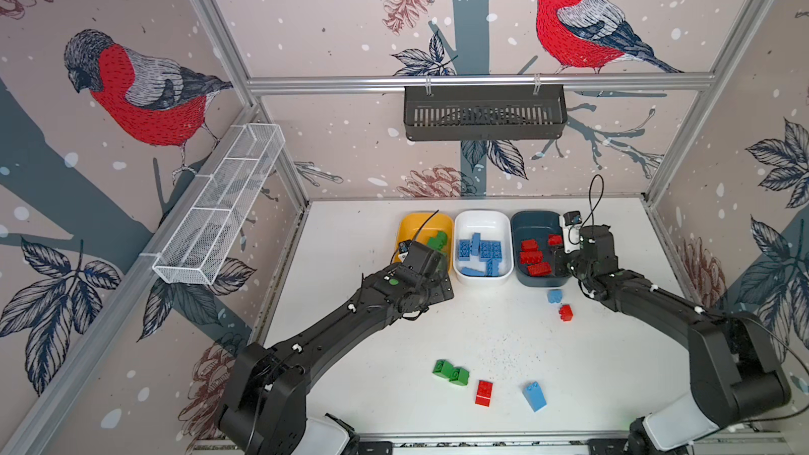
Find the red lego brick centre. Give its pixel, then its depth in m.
(540, 269), 1.028 m
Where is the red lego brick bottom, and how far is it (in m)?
(483, 396), 0.823 m
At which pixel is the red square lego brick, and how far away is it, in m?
(527, 245), 1.076 m
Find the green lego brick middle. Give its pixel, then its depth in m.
(442, 368), 0.850 m
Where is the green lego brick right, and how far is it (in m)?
(459, 375), 0.837 m
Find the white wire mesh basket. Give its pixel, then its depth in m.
(190, 255), 0.708 m
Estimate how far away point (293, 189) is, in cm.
120.7
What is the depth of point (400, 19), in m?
0.865
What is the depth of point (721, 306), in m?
0.953
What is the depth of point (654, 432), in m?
0.636
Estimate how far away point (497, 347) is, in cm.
90.7
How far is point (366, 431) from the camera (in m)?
0.808
